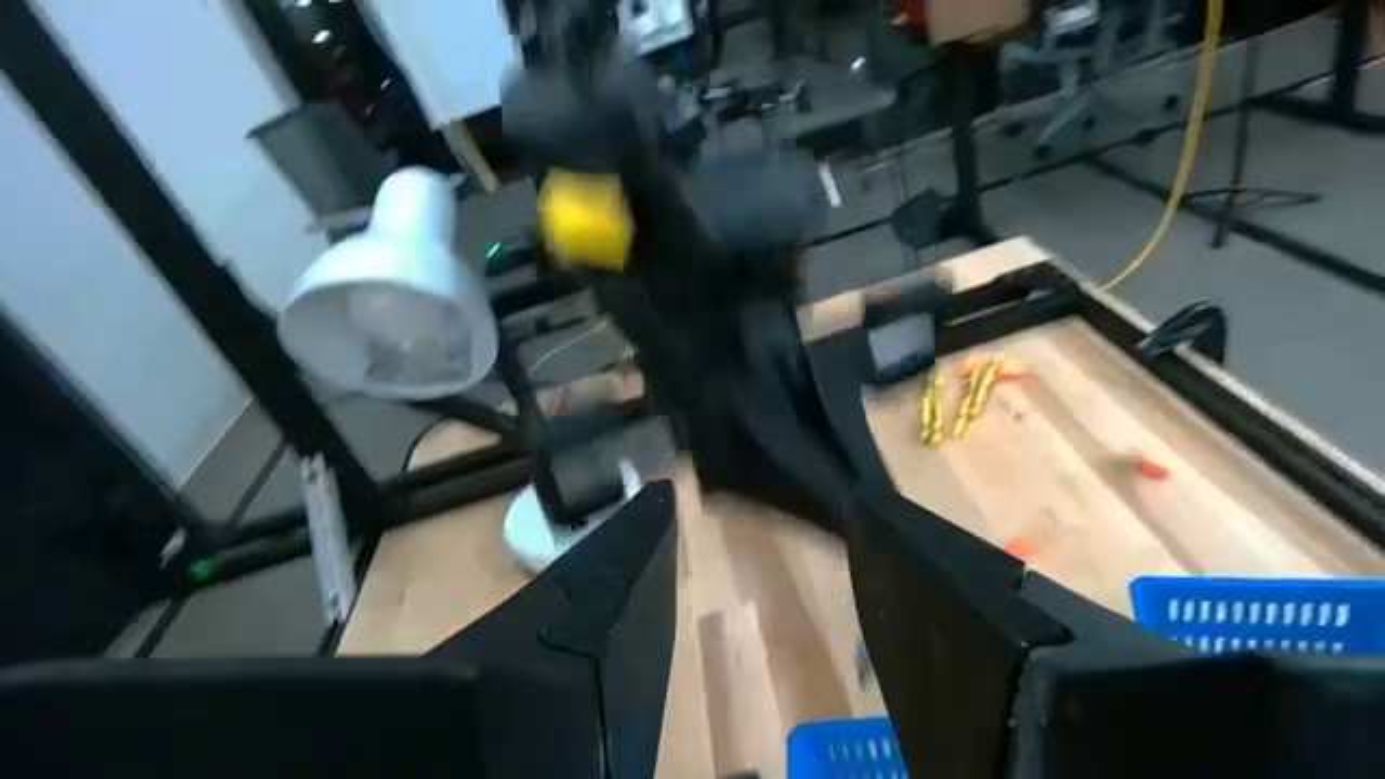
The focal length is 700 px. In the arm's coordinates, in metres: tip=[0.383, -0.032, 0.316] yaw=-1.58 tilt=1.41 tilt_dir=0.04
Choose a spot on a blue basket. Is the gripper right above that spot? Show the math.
Blue basket: pixel (1228, 615)
Where the gripper would land: below the image
Error right in the image ~ 0.187 m
Error up in the image ~ 0.167 m
Image right, in the arm's axes = (cos(yaw), sin(yaw)) = (cos(-1.58), sin(-1.58)) = (-0.009, -1.000)
Image up, in the arm's axes = (-sin(yaw), cos(yaw)) = (1.000, -0.009)
Move = error right * image right + error up * image up = 0.187 * (-0.009, -1.000) + 0.167 * (1.000, -0.009) = (0.165, -0.189) m
Target = tip + move = (0.383, -0.032) + (0.165, -0.189) = (0.548, -0.221) m
Length of the move = sqrt(0.165**2 + (-0.189)**2) = 0.251 m
Lined up (within 0.02 m)? 0.251 >= 0.02, so no
